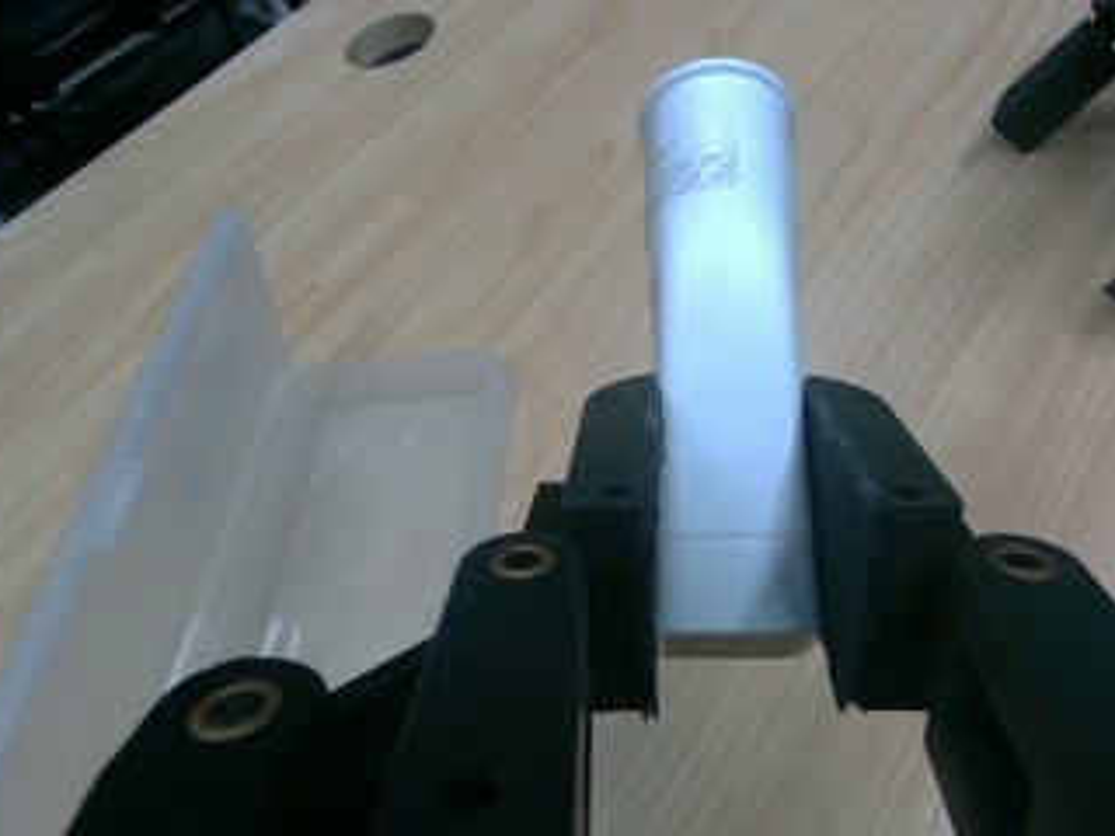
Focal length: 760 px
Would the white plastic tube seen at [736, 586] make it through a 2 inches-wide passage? yes
